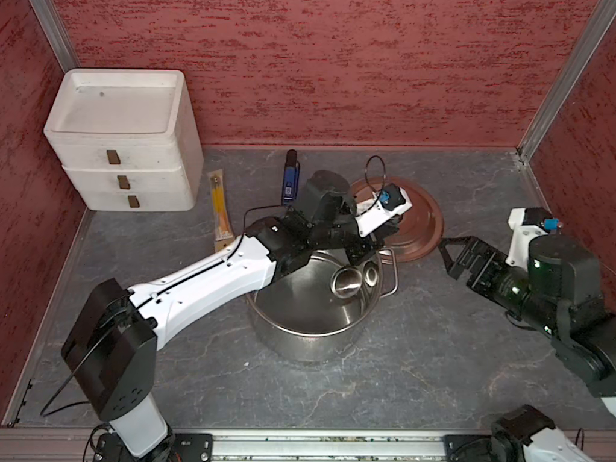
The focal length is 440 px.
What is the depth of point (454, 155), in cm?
123.1
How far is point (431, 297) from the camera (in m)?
0.955
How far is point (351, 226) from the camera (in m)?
0.680
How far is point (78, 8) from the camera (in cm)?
95.5
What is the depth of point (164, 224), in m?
1.067
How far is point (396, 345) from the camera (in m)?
0.886
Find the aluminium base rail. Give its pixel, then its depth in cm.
(242, 460), 76.6 cm
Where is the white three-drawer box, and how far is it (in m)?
(124, 139), 0.914 m
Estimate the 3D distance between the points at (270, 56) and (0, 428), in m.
0.942
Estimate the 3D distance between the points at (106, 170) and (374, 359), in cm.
70.2
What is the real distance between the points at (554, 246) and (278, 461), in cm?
58.6
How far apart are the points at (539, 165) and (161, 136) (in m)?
1.008
